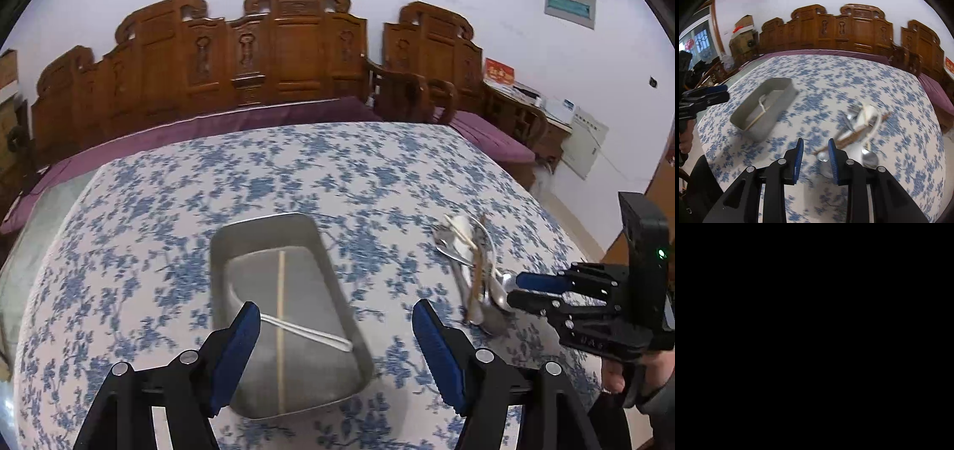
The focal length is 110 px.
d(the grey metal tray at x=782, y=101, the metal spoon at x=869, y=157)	0.25 metres
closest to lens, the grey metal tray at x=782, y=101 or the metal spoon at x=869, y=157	The metal spoon
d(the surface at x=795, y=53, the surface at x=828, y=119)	1.21 metres
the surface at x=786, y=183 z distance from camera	0.07 metres
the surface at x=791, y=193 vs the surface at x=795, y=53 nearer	The surface at x=791, y=193
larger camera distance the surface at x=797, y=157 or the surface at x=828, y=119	The surface at x=828, y=119
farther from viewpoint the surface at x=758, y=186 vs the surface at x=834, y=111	The surface at x=834, y=111
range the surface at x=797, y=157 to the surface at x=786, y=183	0.03 metres
